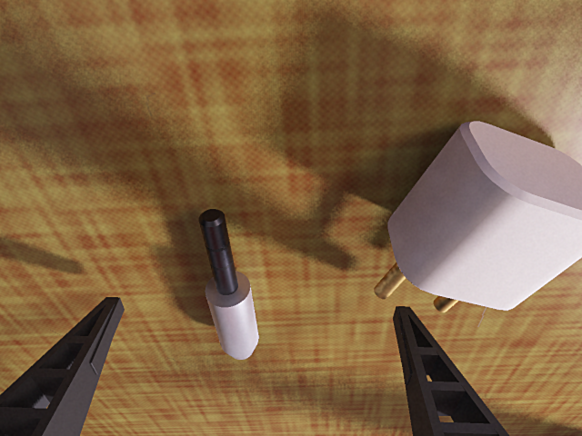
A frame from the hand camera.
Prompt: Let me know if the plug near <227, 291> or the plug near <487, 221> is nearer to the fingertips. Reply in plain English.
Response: The plug near <227, 291> is the closer one.

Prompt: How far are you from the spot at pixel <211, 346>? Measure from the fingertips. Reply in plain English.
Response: Something like 4.7 cm.

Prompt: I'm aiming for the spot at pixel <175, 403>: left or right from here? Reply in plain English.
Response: Left, as far as I can tell.

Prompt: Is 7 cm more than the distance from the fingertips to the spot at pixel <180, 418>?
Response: no

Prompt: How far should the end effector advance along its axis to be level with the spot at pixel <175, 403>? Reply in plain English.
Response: About 1.6 cm.

